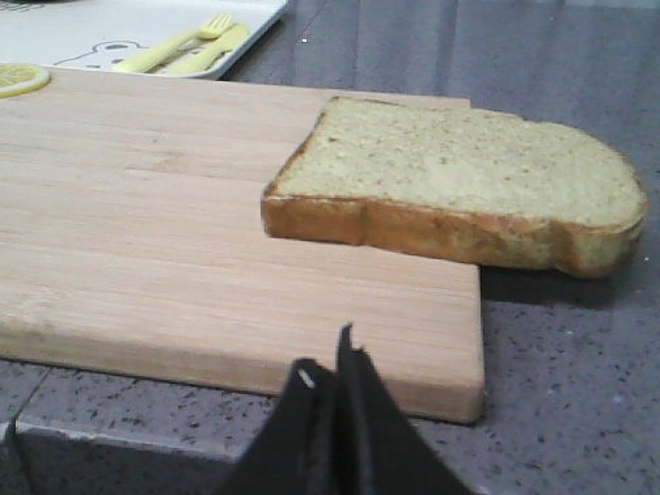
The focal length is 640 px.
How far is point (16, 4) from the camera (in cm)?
62.3
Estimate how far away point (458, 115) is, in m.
0.318
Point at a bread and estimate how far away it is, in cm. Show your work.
Position in the image: (462, 180)
Edge pixels: (289, 160), (646, 210)
Apparent size = sqrt((646 - 289)**2 + (210 - 160)**2) = 360 px
Actual size ~ 13.8 cm
Depth = focal length * actual size / apparent size = 640 * 13.8 / 360 = 24.5 cm
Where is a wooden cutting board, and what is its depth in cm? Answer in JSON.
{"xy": [104, 216], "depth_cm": 26.0}
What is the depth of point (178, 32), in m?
0.554
